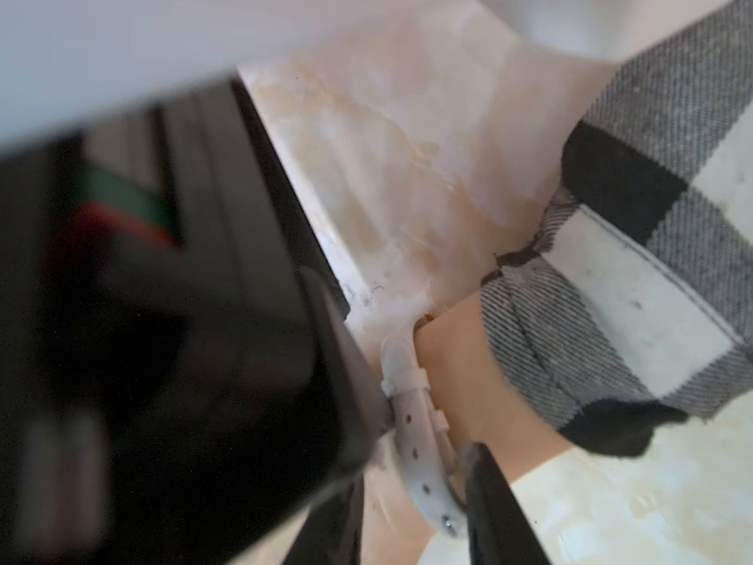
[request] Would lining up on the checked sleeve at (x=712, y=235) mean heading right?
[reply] yep
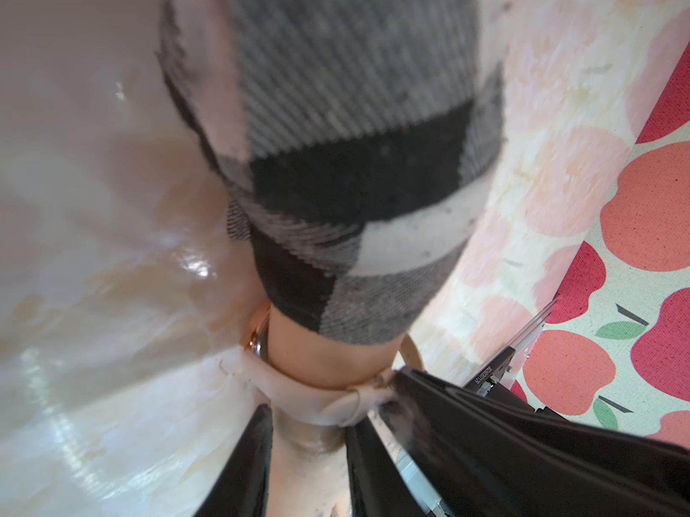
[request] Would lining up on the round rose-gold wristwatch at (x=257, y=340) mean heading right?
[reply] nope
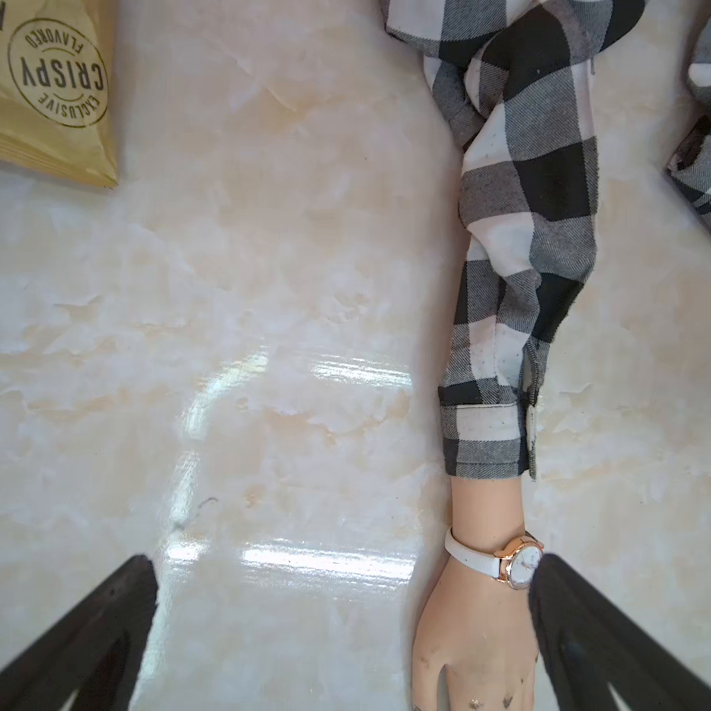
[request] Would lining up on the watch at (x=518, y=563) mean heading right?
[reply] yep
